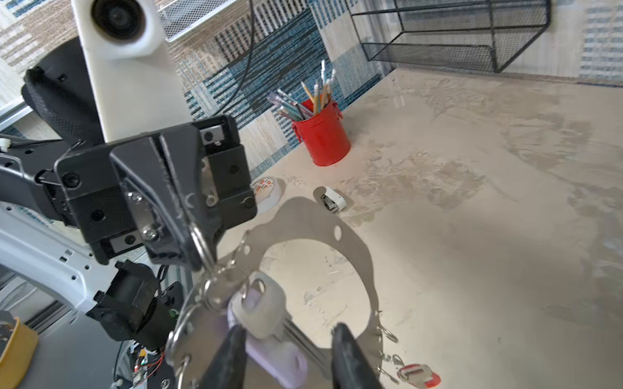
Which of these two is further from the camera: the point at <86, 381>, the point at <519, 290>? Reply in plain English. In terms of distance to the camera, between the point at <86, 381> and the point at <519, 290> the larger belongs to the point at <86, 381>.
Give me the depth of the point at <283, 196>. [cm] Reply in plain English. The point at <283, 196> has a depth from the camera of 62.1 cm.
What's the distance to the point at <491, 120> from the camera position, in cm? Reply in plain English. The scene depth at the point at <491, 120> is 50.9 cm.
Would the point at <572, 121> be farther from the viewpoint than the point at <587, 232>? Yes.
